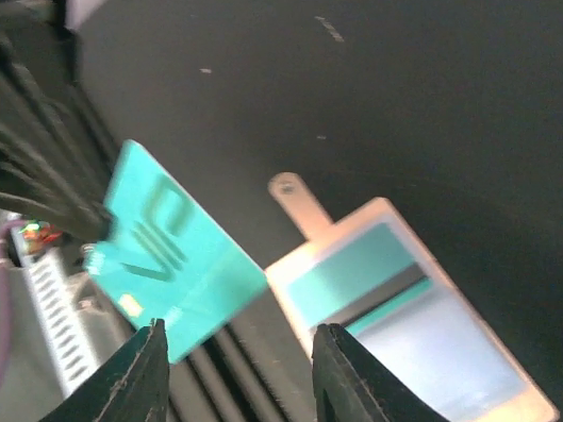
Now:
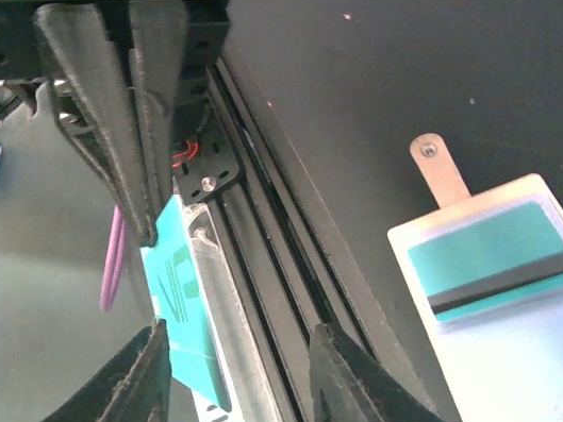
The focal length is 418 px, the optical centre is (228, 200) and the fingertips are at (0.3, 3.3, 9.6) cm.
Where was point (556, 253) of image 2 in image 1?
[407, 265]
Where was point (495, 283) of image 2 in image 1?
[366, 301]
